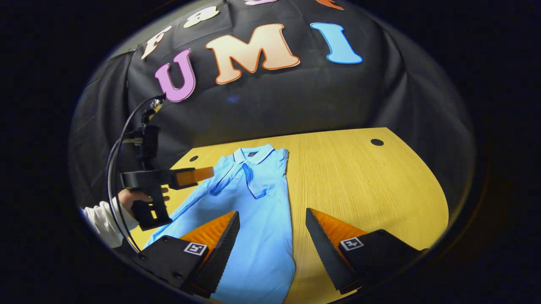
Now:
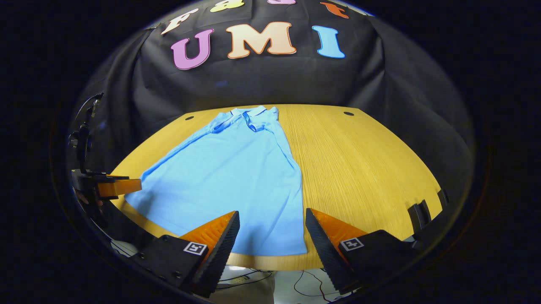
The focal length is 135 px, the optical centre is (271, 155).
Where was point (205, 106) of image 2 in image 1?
[209, 141]
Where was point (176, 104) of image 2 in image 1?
[180, 140]
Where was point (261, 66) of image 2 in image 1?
[261, 89]
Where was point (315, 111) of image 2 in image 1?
[336, 146]
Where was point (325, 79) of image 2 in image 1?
[344, 94]
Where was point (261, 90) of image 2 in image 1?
[267, 119]
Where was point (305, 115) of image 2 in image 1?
[323, 156]
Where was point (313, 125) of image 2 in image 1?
[333, 179]
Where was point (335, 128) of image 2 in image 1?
[361, 183]
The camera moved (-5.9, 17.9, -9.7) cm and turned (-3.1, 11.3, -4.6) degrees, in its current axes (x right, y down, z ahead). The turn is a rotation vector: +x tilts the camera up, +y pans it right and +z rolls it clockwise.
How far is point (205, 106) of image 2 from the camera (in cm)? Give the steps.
Same point in image 1: (209, 141)
Lens distortion: too large to triangulate
Depth ≈ 69.2 cm
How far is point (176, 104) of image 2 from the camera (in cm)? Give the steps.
Same point in image 1: (180, 140)
Lens distortion: too large to triangulate
Depth ≈ 65.6 cm
